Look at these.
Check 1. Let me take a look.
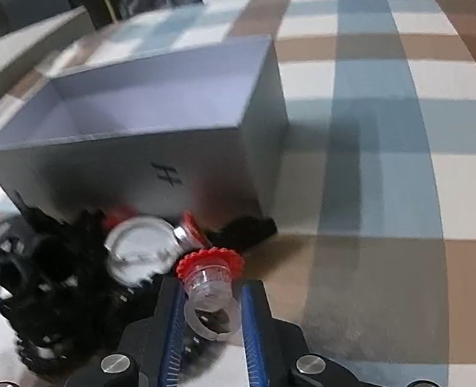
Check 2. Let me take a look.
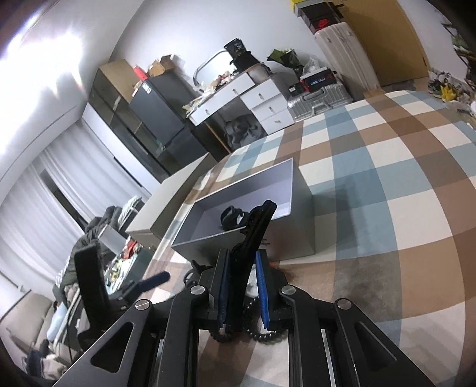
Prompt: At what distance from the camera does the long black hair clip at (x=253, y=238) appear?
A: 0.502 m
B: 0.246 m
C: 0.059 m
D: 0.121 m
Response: D

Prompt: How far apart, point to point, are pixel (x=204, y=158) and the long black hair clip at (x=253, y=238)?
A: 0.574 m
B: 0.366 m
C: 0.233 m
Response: A

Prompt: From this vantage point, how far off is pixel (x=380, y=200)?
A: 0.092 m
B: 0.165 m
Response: B

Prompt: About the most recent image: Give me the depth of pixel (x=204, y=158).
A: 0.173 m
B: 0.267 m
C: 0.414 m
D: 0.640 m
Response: D

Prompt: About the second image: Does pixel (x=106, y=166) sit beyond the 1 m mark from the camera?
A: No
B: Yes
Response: B

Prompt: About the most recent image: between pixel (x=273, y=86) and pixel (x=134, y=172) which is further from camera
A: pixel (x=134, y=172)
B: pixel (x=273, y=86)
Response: A

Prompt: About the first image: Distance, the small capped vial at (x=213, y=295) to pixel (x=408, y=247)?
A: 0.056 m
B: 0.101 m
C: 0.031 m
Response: B

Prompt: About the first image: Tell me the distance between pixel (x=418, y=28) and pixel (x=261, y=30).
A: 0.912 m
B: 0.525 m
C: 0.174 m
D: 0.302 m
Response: C

